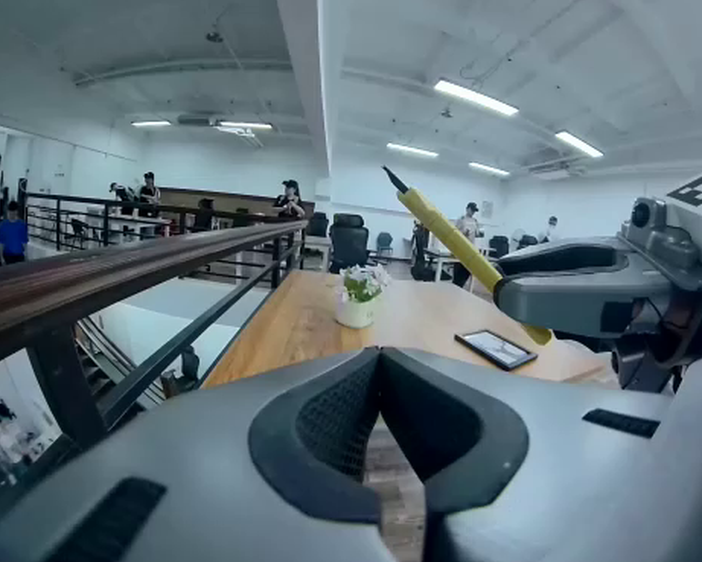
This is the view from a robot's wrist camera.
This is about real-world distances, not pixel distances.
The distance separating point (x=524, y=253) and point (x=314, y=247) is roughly 9.1 ft.
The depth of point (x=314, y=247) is 9.3 ft.
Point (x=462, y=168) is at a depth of 17.5 ft.
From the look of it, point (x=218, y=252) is 2.0 ft from the camera.
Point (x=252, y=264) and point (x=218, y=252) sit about 7.7 ft from each other.
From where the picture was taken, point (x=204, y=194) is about 16.6 ft away.
